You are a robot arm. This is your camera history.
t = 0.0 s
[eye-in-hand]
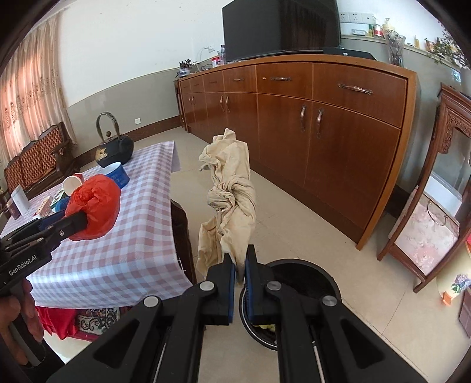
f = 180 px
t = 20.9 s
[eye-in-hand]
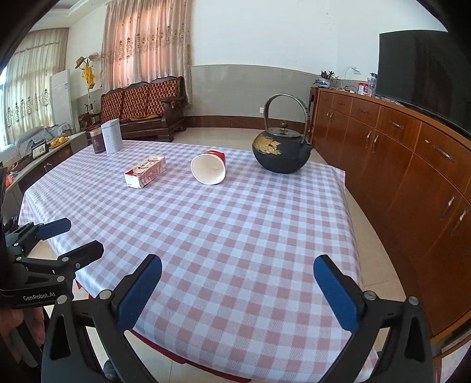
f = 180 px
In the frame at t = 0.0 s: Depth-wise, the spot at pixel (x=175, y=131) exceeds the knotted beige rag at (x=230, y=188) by 228.3 cm.
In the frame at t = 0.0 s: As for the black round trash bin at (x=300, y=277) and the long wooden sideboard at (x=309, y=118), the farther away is the long wooden sideboard.
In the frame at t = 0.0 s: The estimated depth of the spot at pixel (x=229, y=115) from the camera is 122.1 cm.
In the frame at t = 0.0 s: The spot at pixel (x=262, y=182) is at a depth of 116.5 cm.
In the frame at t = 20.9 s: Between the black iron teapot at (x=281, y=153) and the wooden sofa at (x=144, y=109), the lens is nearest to the black iron teapot.
